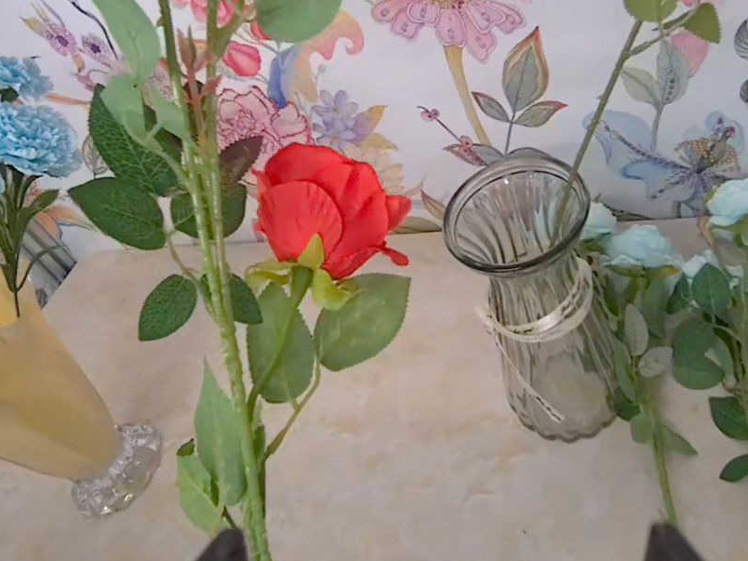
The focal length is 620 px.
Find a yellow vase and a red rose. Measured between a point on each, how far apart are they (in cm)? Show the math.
Yellow vase: at (21, 407), depth: about 50.9 cm
Red rose: at (326, 198), depth: about 29.4 cm
Gap across the image: about 32.7 cm
Depth gap = 50.9 - 29.4 = 21.5 cm
Distance = sqrt(gap across the image^2 + depth gap^2) = sqrt(32.7^2 + 21.5^2) = 39.1 cm
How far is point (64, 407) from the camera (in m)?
0.553
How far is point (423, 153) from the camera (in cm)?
66.2
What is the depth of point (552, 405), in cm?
48.0
